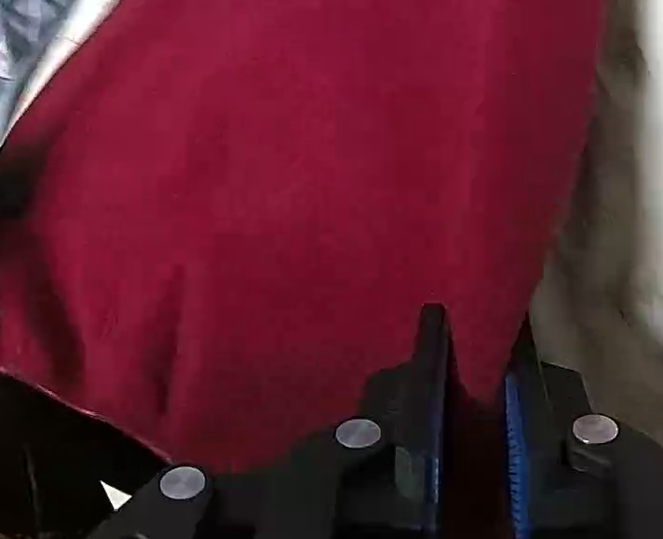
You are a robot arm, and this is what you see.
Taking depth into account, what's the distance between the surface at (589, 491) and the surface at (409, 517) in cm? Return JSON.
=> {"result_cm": 2.5}
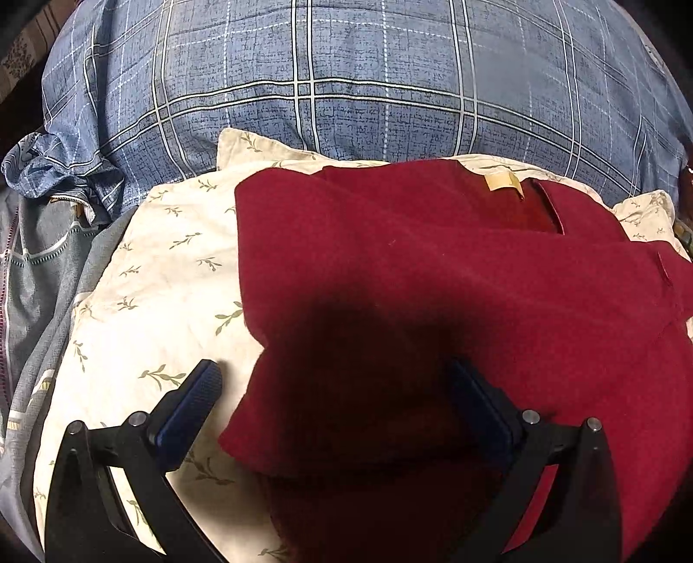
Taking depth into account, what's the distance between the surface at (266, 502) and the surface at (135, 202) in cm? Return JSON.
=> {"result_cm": 33.1}
